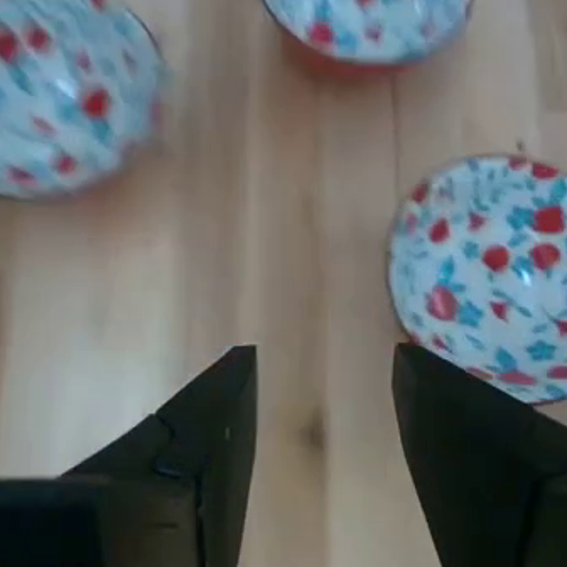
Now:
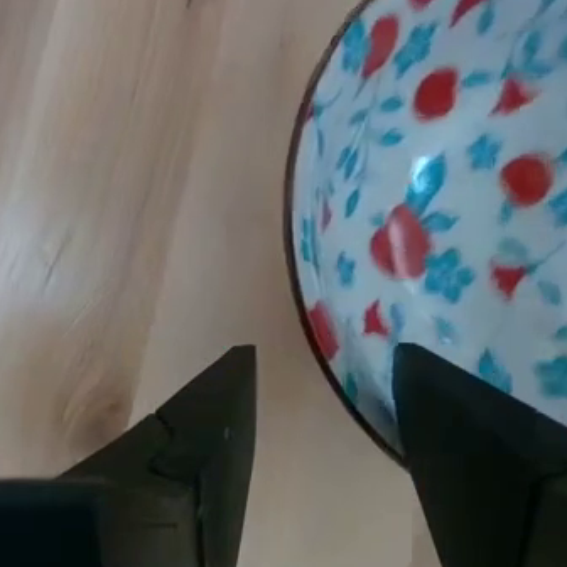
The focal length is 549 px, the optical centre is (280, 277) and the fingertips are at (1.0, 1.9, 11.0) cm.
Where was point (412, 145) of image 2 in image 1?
[434, 256]
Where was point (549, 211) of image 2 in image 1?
[512, 271]
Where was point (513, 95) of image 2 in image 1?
[476, 221]
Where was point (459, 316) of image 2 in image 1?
[480, 333]
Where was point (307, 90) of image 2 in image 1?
[386, 246]
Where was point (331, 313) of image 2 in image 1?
[418, 341]
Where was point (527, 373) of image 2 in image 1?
[523, 353]
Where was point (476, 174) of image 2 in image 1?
[470, 261]
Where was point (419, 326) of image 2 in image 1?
[462, 342]
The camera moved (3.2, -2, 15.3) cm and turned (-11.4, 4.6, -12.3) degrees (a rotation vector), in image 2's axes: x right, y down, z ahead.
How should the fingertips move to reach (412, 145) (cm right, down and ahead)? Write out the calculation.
Same point in image 1: (434, 256)
Lens distortion: small
Without the rotation = (434, 256) rotated by (11.4, -4.6, 12.3) degrees = (403, 176)
Parallax in y = 176 − 145 = 31 px
Pixels from centre = 176 − 277 = -101 px
Depth = (focal length × move down − pixels from centre × move ahead) / parallax = (549 × (-2) − (-101) × 15.3) / 31 = (-1098 − (-1545.3)) / 31 = 447.3 / 31 = 14.4 cm
Right of the camera = (x − centre x) × depth / focal length = (412 − 280) × 14.4 / 549 = 3.5 cm
Down from the camera = (y − centre y) × depth / focal length = (145 − 277) × 14.4 / 549 = -3.5 cm
From the fingertips = (right, down, depth) − fingertips = (3.5, -3.5, 14.4) − (1.0, 1.9, 11.0) = (2.5, -5.4, 3.4) cm
Between the fingers? no
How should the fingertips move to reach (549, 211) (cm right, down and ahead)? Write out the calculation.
Same point in image 1: (512, 271)
Lens distortion: small
Without the rotation = (512, 271) rotated by (11.4, -4.6, 12.3) degrees = (472, 207)
Parallax in x = 472 − 549 = -77 px
Pixels from centre = 472 − 280 = 192 px
Depth = (focal length × move right − pixels from centre × move ahead) / parallax = (549 × 3.2 − 192 × 15.3) / (-77) = (1756.8 − 2937.6) / (-77) = -1180.8 / (-77) = 15.3 cm
Right of the camera = (x − centre x) × depth / focal length = (549 − 280) × 15.3 / 549 = 7.5 cm
Down from the camera = (y − centre y) × depth / focal length = (211 − 277) × 15.3 / 549 = -1.8 cm
From the fingertips = (right, down, depth) − fingertips = (7.5, -1.8, 15.3) − (1.0, 1.9, 11.0) = (6.5, -3.7, 4.3) cm
Between the fingers? no
